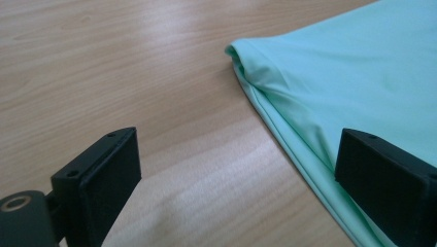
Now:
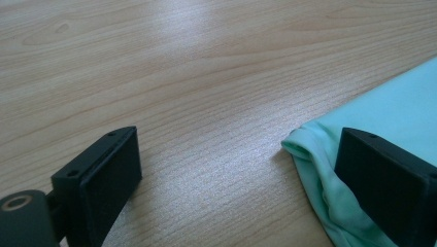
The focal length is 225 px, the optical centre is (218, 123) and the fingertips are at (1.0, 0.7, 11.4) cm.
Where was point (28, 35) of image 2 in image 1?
[64, 23]
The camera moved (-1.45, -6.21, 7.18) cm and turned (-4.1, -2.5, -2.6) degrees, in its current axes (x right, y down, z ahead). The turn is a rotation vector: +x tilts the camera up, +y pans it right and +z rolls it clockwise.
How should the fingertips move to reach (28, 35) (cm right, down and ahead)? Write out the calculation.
Match in image 1: (64, 23)
Lens distortion: small
Corrected for the turn = (64, 23) rotated by (4.1, 2.5, 2.6) degrees = (78, -1)
Shift in x = 78 - 28 = 50 px
Pixels from centre = 78 - 218 = -140 px
Depth = (focal length * move right - pixels from centre * move ahead) / shift = (225 * (-1.45) - (-140) * 7.18) / 50 = (-326.25 - (-1005.2)) / 50 = 678.95 / 50 = 13.6 cm
Right of the camera ≈ -11.6 cm
Down from the camera ≈ -5.5 cm
From the fingertips = (right, down, depth) - fingertips = (-11.6, -5.5, 13.6) - (1.0, 0.7, 11.4) = (-12.6, -6.2, 2.2) cm
Between the fingers? no
